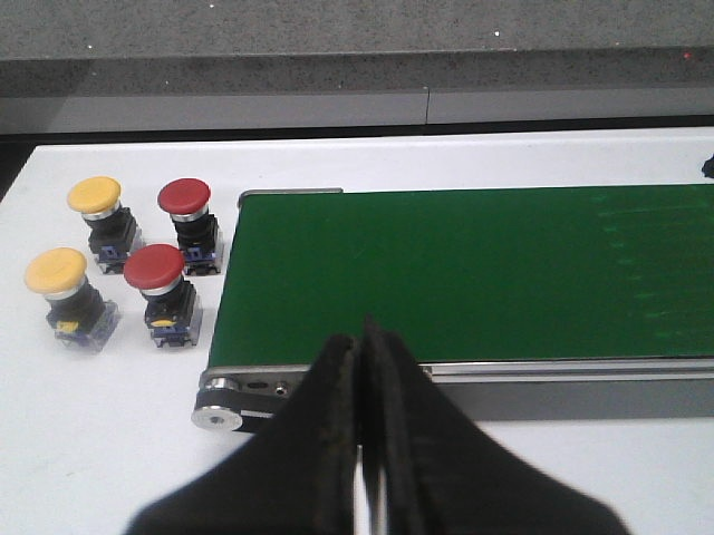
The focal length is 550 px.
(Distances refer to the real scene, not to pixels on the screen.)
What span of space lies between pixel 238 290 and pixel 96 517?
0.505 ft

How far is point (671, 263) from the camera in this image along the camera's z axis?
358 mm

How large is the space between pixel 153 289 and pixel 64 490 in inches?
5.14

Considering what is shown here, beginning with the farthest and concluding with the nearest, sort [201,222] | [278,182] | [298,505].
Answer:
[278,182], [201,222], [298,505]

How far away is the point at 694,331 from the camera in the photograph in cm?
32.2

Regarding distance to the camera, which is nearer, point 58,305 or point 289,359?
point 289,359

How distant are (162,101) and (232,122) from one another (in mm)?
70

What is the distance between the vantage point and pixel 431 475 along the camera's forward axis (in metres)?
0.063

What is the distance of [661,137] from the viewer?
1.862ft

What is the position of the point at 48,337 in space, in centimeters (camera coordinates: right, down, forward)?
(-23.1, 7.1, 41.3)

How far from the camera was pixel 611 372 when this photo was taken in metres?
0.317

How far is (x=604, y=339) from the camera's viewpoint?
0.320 m

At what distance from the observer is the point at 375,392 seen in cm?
10.4

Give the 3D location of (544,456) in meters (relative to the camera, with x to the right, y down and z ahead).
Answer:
(0.116, 0.133, 0.343)

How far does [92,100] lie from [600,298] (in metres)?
0.498

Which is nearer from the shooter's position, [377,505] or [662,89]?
[377,505]

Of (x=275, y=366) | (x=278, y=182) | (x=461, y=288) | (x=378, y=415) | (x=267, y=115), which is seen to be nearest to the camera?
(x=378, y=415)

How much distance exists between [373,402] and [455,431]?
0.111 feet

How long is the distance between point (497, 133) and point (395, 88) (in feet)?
0.404

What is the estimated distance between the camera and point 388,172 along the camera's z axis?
54.0cm

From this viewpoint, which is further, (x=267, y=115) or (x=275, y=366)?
(x=267, y=115)

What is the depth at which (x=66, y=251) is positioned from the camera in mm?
372

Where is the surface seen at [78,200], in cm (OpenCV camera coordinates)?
(-20.6, -3.2, 40.7)
